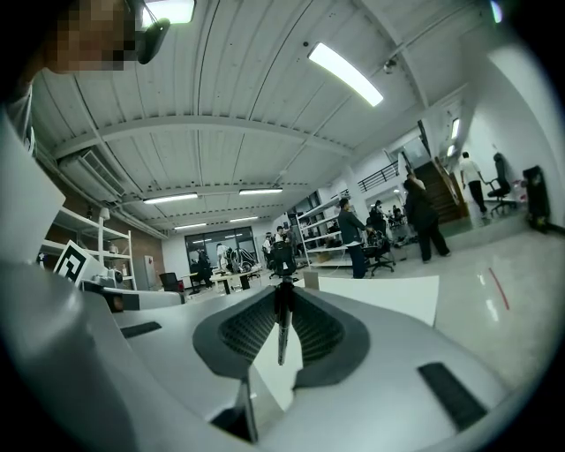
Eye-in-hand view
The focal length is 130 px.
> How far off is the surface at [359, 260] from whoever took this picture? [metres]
Roughly 2.13 metres from the viewpoint.
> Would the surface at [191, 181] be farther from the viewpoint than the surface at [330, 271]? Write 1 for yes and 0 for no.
0
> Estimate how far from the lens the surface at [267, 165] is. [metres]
It's about 2.92 metres away.
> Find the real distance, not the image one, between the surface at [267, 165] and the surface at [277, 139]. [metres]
Approximately 0.78 metres.
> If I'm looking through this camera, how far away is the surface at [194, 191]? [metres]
About 2.84 metres.
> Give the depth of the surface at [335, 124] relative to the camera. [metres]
2.02 metres, roughly.
